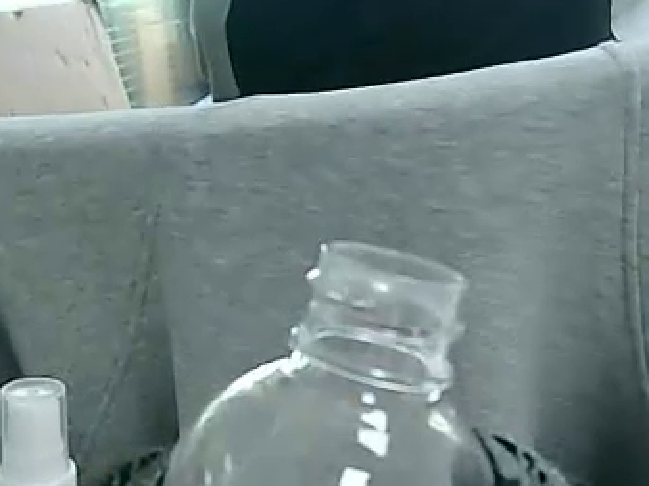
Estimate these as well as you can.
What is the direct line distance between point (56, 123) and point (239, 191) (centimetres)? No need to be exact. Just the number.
10
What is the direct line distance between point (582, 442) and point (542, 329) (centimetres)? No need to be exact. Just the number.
7
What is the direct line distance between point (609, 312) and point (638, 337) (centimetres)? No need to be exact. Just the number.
2
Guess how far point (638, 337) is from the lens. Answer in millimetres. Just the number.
375
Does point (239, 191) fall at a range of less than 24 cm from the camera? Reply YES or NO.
NO.
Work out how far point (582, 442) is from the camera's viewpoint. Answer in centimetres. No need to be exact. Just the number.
40
